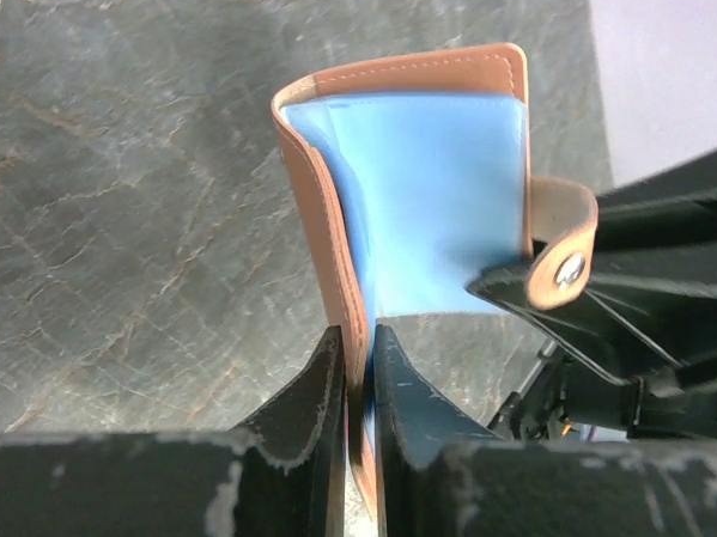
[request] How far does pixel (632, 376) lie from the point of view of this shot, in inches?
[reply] I'd say 7.6in.
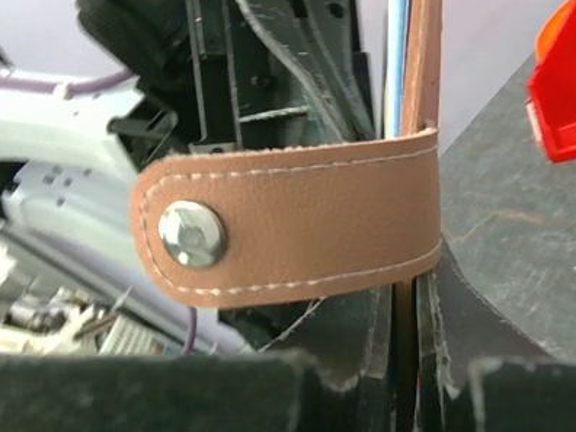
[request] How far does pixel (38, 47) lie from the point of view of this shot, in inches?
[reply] I'd say 30.9in.
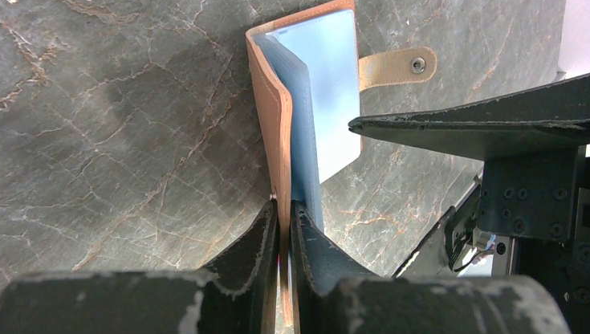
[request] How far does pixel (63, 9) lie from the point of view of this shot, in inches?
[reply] I'd say 4.7in.
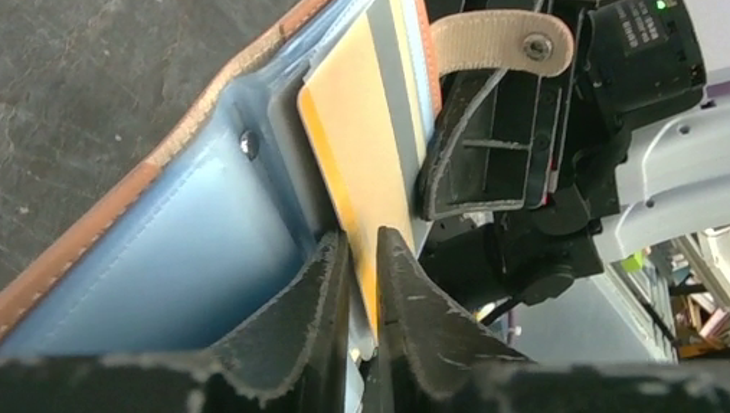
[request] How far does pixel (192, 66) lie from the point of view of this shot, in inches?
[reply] I'd say 16.5in.
